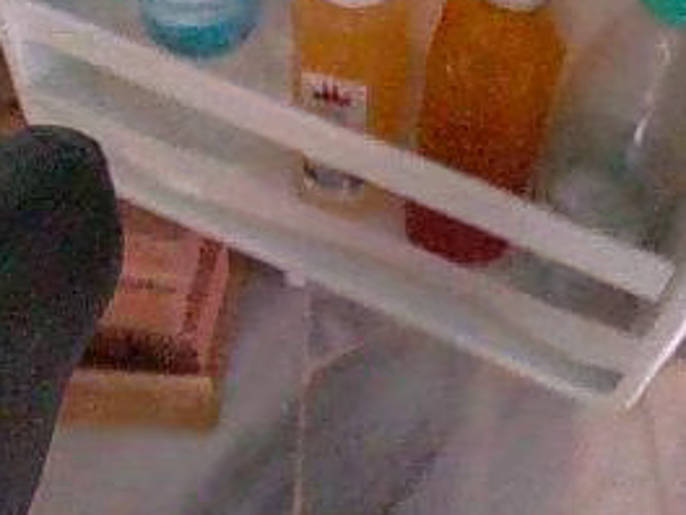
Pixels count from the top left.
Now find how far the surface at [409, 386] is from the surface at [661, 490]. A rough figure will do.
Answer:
I'd say 20 centimeters.
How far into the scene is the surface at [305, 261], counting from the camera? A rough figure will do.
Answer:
Depth: 51 centimeters.
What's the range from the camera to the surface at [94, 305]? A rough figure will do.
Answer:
About 10 centimeters.
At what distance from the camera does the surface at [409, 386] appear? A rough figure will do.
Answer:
83 centimeters or so.
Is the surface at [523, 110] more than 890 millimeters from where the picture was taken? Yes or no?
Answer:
No.
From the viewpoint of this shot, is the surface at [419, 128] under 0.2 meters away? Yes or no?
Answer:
No.
